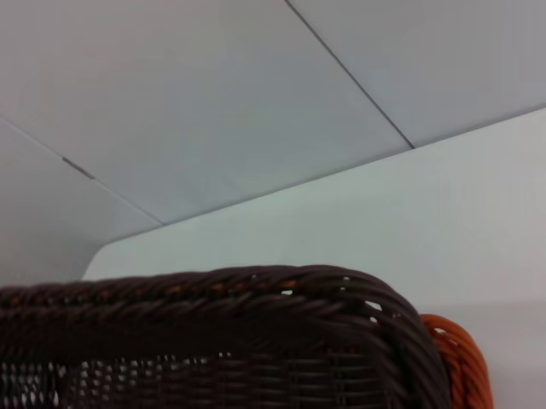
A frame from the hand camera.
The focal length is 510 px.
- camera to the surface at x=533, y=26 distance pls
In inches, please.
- Roughly 13.5 inches.
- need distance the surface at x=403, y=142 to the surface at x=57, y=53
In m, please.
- roughly 0.329 meters
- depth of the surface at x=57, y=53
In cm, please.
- I'd estimate 48.4 centimeters.
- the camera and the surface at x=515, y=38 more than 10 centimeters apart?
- yes
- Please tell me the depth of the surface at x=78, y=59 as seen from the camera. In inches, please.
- Roughly 19.0 inches.
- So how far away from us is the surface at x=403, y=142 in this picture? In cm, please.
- Looks like 46.6 centimeters.
